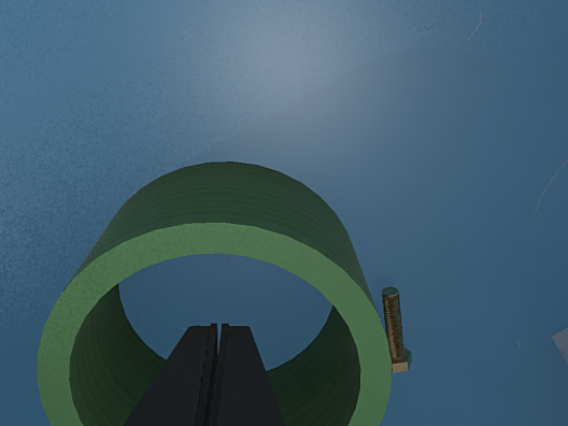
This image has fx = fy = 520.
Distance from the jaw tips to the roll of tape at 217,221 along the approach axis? 6 millimetres
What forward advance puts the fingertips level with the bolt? 45 millimetres
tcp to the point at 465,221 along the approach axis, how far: 53 millimetres
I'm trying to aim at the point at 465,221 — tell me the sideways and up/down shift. right: 79 millimetres / up: 6 millimetres
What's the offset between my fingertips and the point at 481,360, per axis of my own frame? right: 91 millimetres / down: 51 millimetres / forward: 52 millimetres
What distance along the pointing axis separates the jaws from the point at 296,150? 53 millimetres
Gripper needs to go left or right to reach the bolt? right
